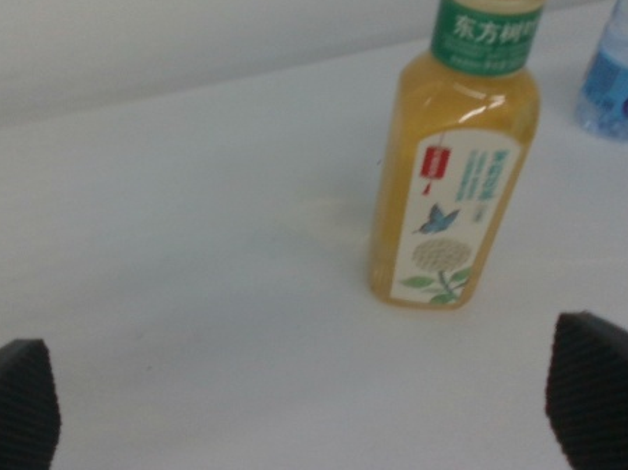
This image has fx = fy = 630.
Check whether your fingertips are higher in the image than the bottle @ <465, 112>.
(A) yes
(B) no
B
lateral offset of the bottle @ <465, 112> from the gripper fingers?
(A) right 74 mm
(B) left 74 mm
A
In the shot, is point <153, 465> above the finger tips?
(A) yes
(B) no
B
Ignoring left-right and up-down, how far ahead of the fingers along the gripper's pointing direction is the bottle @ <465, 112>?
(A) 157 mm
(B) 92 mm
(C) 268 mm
A
